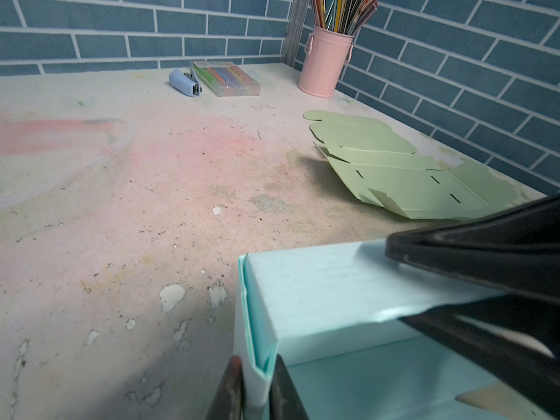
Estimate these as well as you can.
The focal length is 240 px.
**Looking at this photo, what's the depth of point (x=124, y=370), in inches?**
roughly 5.2in

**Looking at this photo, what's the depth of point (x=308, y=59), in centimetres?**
roughly 58.4cm

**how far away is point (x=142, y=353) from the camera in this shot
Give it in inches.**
roughly 5.5in

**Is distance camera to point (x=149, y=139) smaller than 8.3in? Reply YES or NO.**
NO

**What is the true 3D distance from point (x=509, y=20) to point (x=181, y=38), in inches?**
roughly 25.5in

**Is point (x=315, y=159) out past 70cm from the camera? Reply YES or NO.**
NO

